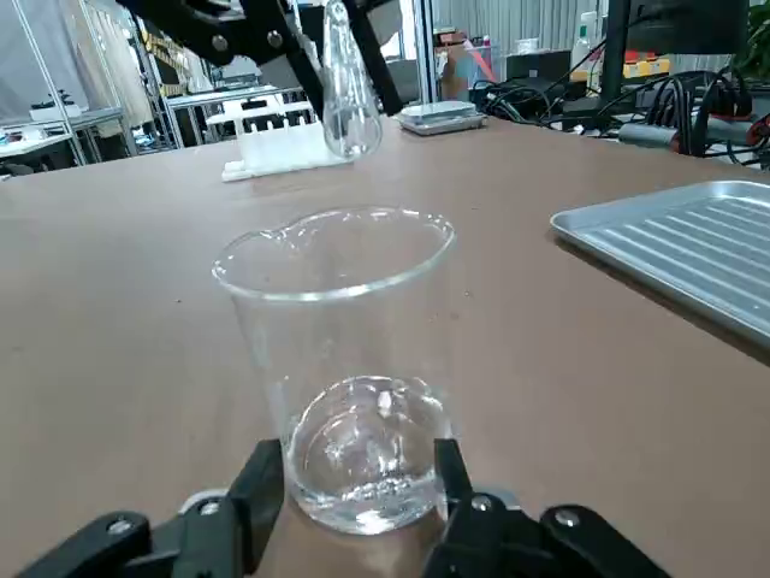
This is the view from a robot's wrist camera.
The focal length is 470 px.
### offset fingertips→the ribbed metal tray located at (693,241), gripper frame, all three axes
Right: 0.233 m; up: 0.069 m; forward: 0.194 m

